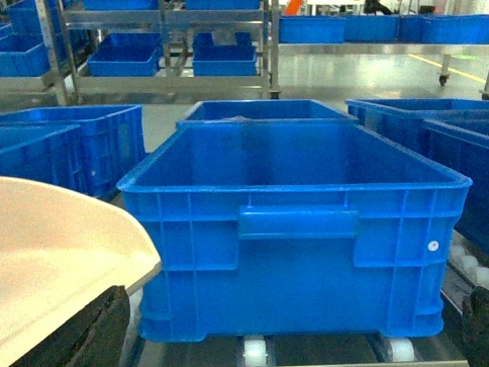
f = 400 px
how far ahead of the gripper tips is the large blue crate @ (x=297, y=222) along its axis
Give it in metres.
0.217 metres.
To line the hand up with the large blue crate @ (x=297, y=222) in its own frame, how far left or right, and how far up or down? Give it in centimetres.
2.2 centimetres to the right, 10.8 centimetres down.
